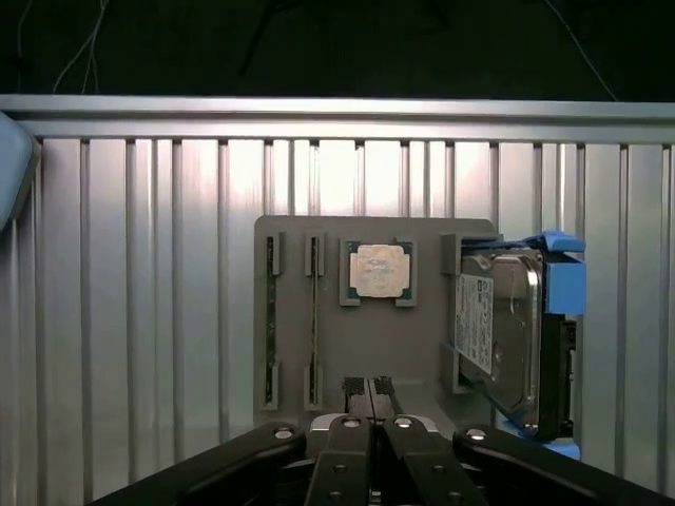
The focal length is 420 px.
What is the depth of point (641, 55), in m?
1.21
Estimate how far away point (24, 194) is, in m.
0.34
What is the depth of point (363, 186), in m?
0.36
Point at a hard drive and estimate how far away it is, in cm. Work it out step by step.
Position in the image: (514, 347)
Edge pixels: (510, 419), (516, 249)
Span in pixels = √((516 - 510)² + (419 - 249)²) = 170 px
Real span ≈ 9.9 cm
Depth = focal length · real span / span in pixels = 420 · 9.9 / 170 = 24.5 cm
